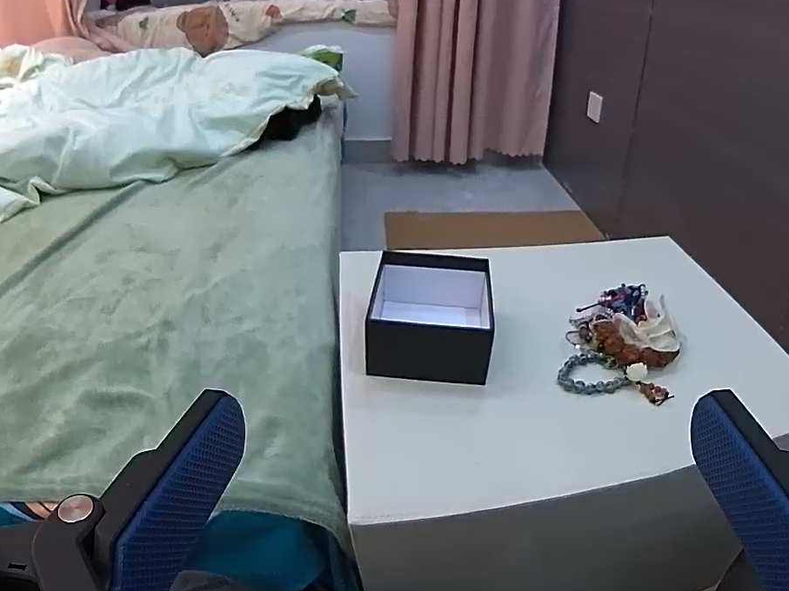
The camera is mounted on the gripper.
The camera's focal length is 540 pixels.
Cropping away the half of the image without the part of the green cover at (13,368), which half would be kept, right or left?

Left

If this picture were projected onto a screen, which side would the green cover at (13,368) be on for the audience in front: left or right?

Left

